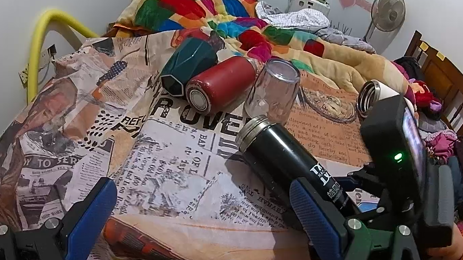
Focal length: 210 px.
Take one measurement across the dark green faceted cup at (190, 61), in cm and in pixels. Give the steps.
Physical span ≈ 10.3 cm
Edge pixels: (164, 88), (209, 43)
Span in pixels = √((209 - 164)² + (88 - 43)²) = 64 px
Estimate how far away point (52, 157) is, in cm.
29.0
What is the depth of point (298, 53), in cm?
68.4
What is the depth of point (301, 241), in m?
0.191
